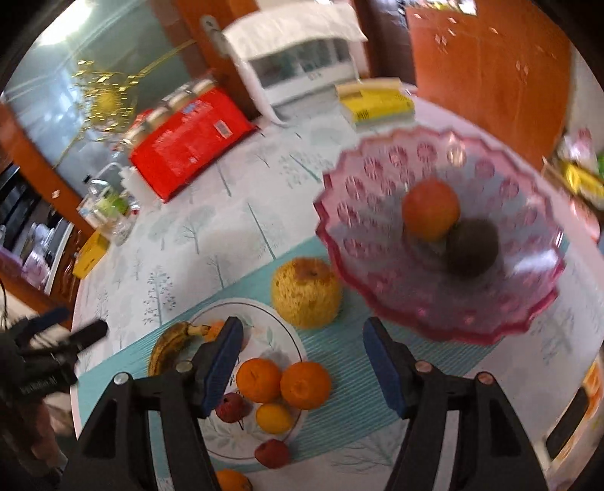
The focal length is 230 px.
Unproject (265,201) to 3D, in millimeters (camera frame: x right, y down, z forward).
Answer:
(-59, -94, 358)

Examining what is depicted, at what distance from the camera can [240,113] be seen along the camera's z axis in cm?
47.2

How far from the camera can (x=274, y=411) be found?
0.18 m

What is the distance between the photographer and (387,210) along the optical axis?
261 millimetres

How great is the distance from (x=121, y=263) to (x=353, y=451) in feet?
1.91

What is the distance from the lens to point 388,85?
1.107 feet

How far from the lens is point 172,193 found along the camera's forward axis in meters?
0.48

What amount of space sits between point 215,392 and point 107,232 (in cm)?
61.4

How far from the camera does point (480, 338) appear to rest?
116 mm

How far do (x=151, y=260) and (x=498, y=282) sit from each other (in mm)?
539

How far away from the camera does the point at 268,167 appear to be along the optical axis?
409mm

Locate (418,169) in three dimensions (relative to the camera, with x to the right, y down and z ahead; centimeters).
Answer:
(15.4, -12.1, 26.3)

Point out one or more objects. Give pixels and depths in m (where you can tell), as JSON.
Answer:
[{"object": "pink glass bowl", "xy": [472, 314]}, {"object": "yellow pear", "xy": [307, 293], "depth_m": 0.192}, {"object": "dark avocado", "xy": [472, 247], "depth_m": 0.167}, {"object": "white plate", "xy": [281, 332], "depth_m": 0.240}, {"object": "white appliance", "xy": [302, 64], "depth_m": 0.372}, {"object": "red apple", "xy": [430, 209], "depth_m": 0.192}]

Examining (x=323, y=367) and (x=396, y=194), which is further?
(x=396, y=194)

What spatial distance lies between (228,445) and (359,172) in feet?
1.16

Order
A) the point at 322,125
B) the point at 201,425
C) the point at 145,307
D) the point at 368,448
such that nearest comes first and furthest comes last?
1. the point at 368,448
2. the point at 201,425
3. the point at 145,307
4. the point at 322,125

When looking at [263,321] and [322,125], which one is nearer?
[263,321]

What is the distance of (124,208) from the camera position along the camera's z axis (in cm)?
52.8
